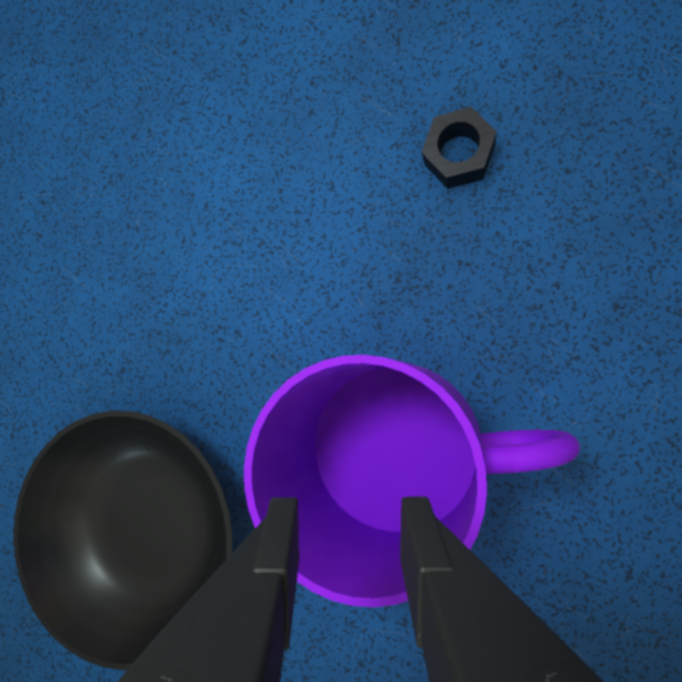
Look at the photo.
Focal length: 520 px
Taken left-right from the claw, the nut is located 2.2 inches to the right.
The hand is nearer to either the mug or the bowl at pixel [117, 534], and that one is the mug.
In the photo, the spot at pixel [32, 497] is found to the left of the gripper.
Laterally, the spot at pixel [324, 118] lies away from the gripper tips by 0.4 inches to the left.
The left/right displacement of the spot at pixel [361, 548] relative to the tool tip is 0.3 inches to the right.
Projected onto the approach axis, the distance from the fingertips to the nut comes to 6.6 inches.
